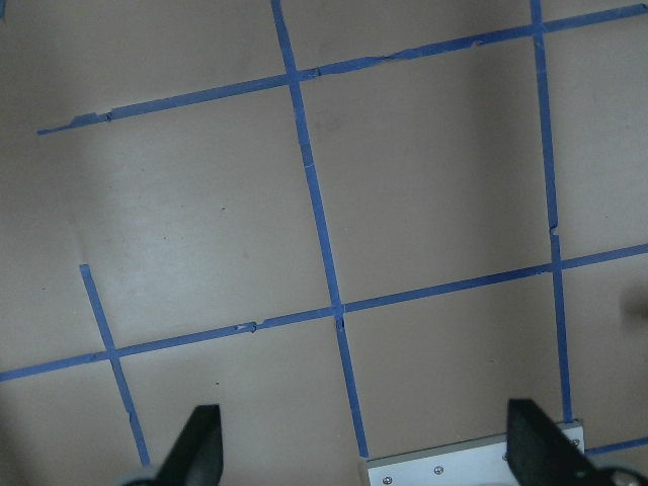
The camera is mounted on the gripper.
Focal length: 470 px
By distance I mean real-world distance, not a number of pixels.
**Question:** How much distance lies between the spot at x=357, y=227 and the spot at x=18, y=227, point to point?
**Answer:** Roughly 34.3 cm.

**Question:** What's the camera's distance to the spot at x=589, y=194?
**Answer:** Roughly 48.7 cm.

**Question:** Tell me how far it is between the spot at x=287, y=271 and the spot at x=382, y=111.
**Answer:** Roughly 18.8 cm.

